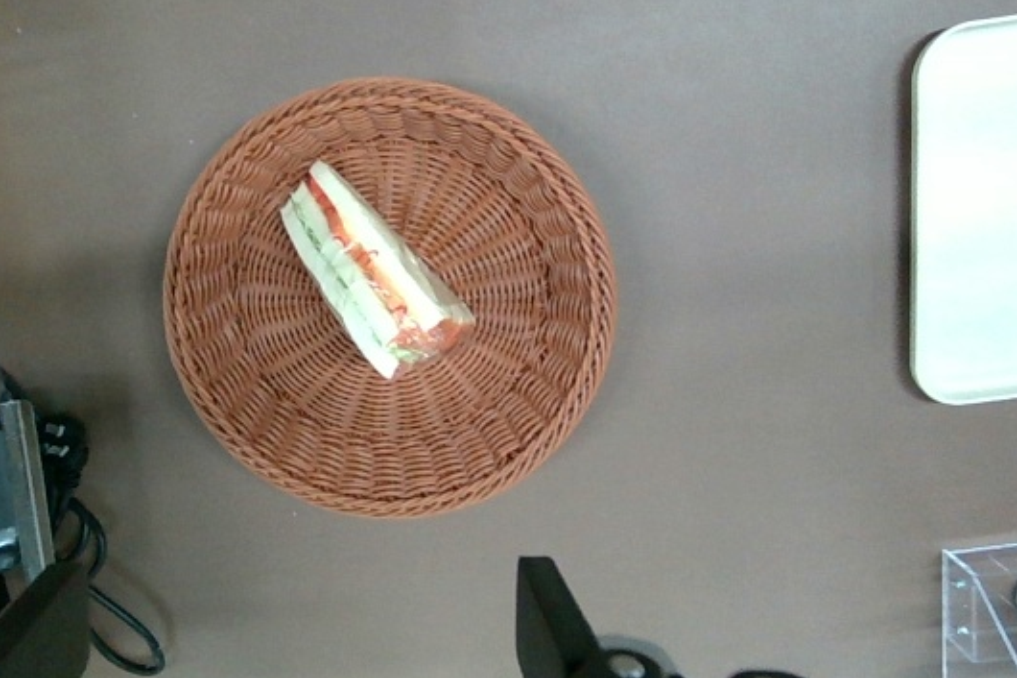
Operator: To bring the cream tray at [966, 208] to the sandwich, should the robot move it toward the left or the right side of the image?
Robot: left
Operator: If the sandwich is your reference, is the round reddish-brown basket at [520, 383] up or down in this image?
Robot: down
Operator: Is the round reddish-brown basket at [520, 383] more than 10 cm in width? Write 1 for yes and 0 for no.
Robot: 1
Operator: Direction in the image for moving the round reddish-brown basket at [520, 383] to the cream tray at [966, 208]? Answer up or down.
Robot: up
